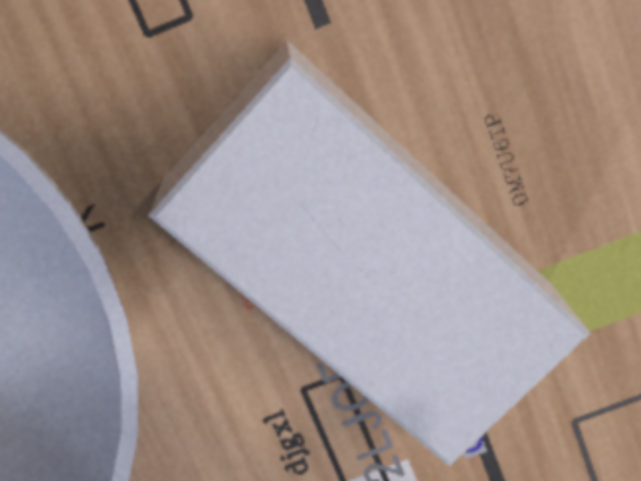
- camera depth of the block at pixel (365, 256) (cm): 18.8
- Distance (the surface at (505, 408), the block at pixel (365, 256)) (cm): 4.2
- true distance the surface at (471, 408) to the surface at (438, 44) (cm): 7.4
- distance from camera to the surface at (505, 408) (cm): 19.9
